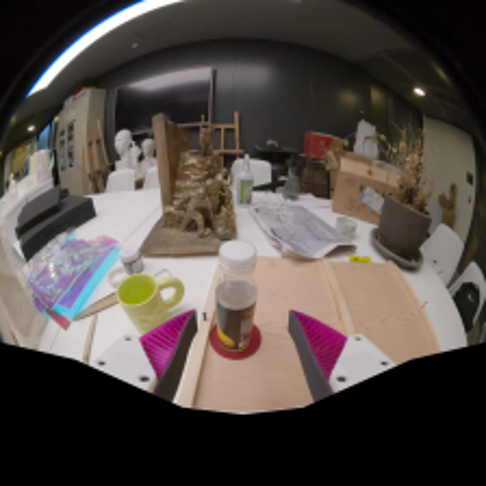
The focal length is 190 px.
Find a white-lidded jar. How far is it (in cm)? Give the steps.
Location: (237, 291)
Edges: (215, 296), (257, 296)
Span in the image = 257 - 215 = 42 px
True span: about 4.9 cm
Distance from the camera = focal length * true span / span in the image = 190 * 4.9 / 42 = 22.2 cm
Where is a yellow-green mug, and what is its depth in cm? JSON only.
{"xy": [150, 307], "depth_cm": 25.6}
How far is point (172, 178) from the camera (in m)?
0.546
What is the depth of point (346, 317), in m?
0.320
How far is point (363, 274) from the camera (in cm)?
45.9
